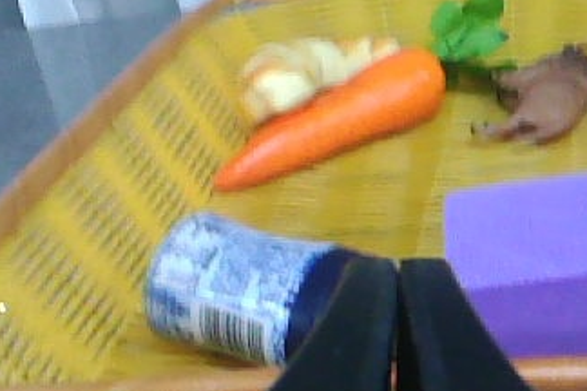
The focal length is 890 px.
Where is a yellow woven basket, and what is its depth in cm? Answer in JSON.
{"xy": [22, 350], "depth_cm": 29.4}
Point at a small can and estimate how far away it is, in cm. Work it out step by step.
Location: (234, 290)
Endpoints: (230, 354), (261, 233)
Size in the image = sqrt((261 - 230)^2 + (354 - 233)^2) = 125 px
True size ≈ 4.2 cm
Depth = focal length * true size / size in the image = 890 * 4.2 / 125 = 29.9 cm
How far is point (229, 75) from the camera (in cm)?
51.7
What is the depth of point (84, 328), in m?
0.33
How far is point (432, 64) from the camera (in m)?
0.49
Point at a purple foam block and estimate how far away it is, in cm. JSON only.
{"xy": [553, 263], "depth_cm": 25.9}
